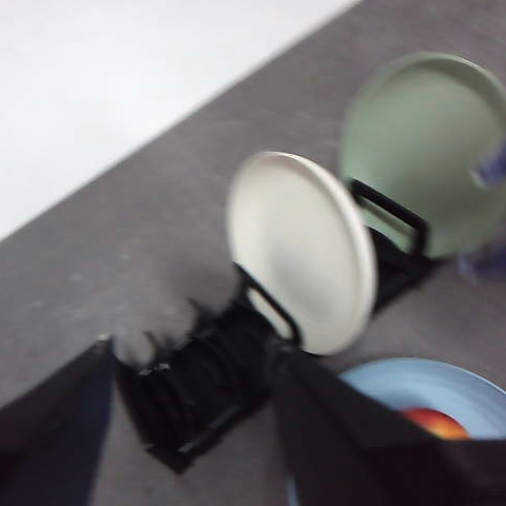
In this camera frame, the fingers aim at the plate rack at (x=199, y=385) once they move down.
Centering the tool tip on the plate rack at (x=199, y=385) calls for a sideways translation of 0.9cm to the right.
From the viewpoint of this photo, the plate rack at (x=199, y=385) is 50.8cm away.
